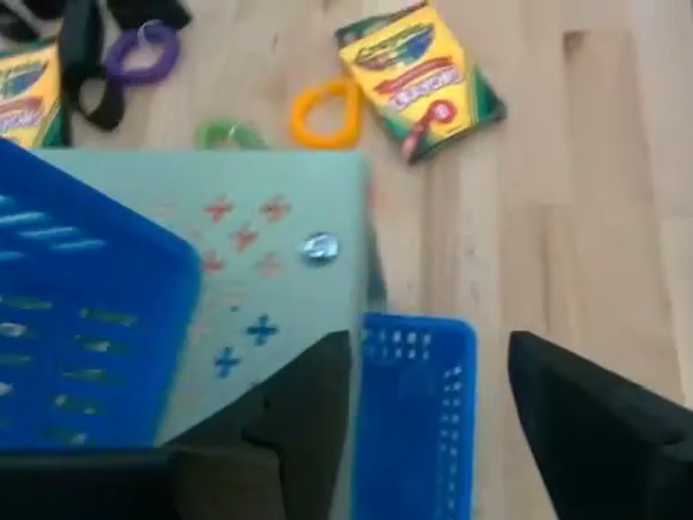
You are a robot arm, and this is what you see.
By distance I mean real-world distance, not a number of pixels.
The Euclidean distance from the point at x=647, y=91 to the point at x=87, y=57 measures 0.335 metres.
Relative to the camera, the point at x=87, y=57 sits at a depth of 0.305 metres.
The distance of the point at x=614, y=418 from the point at x=426, y=312 is about 0.179 metres.
The camera's distance to the point at x=622, y=363 comes out to 0.221 metres.
The camera depth at the point at x=614, y=418 is 0.063 metres.
From the lens, the point at x=321, y=337 is about 0.101 metres away.
The distance between the lens and the point at x=647, y=91 is 0.247 metres.
